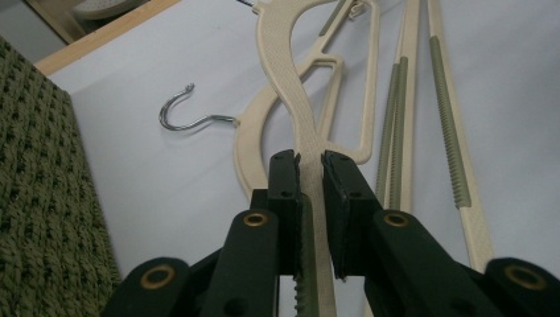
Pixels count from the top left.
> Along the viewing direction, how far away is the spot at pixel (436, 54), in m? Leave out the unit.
0.231
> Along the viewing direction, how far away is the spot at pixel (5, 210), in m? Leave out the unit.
0.140
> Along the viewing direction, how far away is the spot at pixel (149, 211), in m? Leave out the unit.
0.213
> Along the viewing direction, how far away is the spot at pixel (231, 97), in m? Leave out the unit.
0.258
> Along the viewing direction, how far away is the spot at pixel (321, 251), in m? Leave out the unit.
0.087
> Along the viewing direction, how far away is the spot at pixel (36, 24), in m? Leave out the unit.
1.079
